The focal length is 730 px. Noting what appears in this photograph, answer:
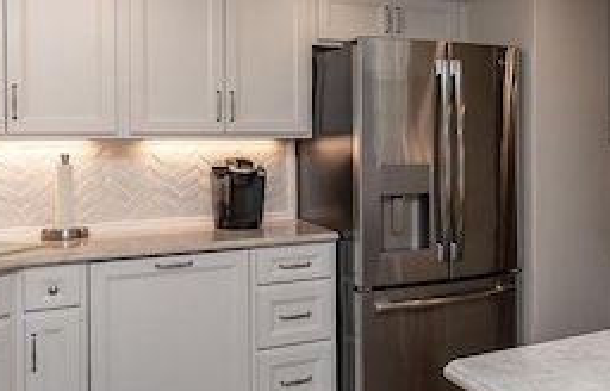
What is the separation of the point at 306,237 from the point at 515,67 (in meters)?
1.35

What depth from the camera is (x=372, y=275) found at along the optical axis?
3390 millimetres

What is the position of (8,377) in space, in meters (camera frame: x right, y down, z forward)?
(-1.08, 0.69, 3.10)

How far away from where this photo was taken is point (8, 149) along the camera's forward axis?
3.66m

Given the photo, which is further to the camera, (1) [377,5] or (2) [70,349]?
(1) [377,5]

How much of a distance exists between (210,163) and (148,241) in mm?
691

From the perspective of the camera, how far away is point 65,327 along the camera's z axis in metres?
3.19

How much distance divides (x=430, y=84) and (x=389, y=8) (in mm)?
722

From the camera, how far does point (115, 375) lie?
3257mm

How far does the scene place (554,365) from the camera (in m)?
1.46

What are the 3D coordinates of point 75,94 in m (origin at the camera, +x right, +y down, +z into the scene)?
(-0.97, -0.45, 3.51)

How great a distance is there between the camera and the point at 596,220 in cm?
371

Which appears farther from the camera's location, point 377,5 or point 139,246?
point 377,5

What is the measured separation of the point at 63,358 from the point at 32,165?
0.98m

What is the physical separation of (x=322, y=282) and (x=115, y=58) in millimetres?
1386

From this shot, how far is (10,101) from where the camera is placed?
3.43 m

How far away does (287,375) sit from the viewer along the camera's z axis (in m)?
3.51

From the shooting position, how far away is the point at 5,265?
303 centimetres

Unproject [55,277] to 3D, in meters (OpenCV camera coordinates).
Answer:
(-0.94, 0.32, 3.17)

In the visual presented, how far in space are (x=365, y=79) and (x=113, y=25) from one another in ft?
3.82
